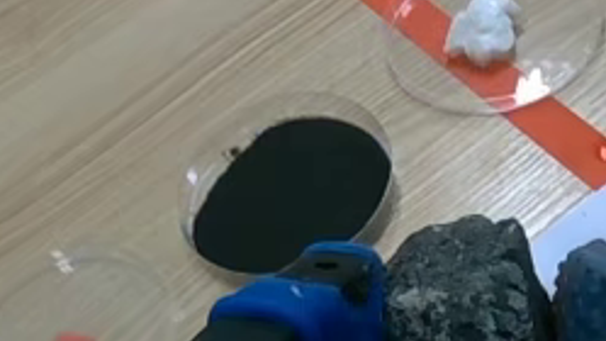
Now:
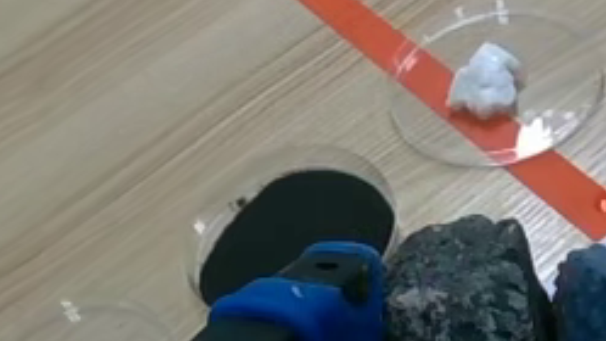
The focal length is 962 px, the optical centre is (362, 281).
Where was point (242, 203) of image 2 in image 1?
[235, 152]
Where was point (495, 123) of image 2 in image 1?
[493, 69]
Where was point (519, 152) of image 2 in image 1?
[518, 98]
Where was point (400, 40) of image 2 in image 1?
out of view
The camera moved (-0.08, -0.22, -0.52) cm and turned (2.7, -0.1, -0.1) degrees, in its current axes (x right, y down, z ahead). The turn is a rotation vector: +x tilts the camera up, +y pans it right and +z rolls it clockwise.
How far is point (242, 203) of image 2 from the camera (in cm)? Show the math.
Match in image 1: (235, 152)
Lens distortion: small
With the camera's turn undone = (235, 152) rotated by (-2.7, 0.1, 0.1) degrees = (238, 198)
Parallax in y = 198 − 203 = -5 px, too small to triangulate
Depth ≈ 40.8 cm
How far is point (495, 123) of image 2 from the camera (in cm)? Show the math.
Match in image 1: (493, 69)
Lens distortion: small
With the camera's turn undone = (493, 69) rotated by (-2.7, 0.1, 0.1) degrees = (494, 116)
Parallax in y = 116 − 123 = -7 px, too small to triangulate
Depth ≈ 39.9 cm
